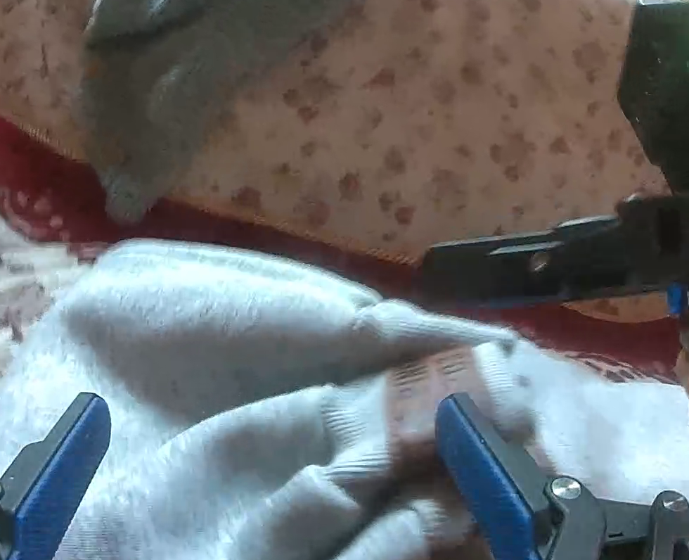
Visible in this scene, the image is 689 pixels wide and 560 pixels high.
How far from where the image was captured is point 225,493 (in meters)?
0.126

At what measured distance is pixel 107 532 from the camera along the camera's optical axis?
10.3cm

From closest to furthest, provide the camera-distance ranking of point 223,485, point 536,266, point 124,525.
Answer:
point 124,525 → point 223,485 → point 536,266

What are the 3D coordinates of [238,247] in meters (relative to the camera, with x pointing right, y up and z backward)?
(-0.111, 0.034, -0.443)

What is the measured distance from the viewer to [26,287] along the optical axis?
30.4 cm

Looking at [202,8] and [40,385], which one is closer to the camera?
[40,385]

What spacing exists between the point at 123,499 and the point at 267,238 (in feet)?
1.192

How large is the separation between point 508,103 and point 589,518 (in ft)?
1.770

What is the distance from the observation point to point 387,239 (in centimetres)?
48.2

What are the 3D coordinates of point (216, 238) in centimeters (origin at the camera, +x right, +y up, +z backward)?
(-13.5, 4.4, -44.2)

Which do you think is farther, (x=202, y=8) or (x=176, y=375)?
(x=202, y=8)

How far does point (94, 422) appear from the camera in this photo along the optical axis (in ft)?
0.307

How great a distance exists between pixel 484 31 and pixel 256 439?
0.557 metres

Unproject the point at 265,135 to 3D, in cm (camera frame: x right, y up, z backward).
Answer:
(-8.8, 16.6, -46.9)

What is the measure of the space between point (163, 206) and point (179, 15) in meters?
0.236

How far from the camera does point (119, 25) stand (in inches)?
15.91

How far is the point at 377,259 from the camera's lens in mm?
480

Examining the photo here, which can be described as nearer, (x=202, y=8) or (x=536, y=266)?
(x=536, y=266)

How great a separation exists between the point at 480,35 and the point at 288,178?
1.056 feet

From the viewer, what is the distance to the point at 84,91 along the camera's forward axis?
42.4 centimetres

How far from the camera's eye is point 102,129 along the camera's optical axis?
1.393 feet

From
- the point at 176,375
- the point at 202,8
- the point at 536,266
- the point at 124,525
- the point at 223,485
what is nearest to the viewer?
the point at 124,525

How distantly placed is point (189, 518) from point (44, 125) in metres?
0.535
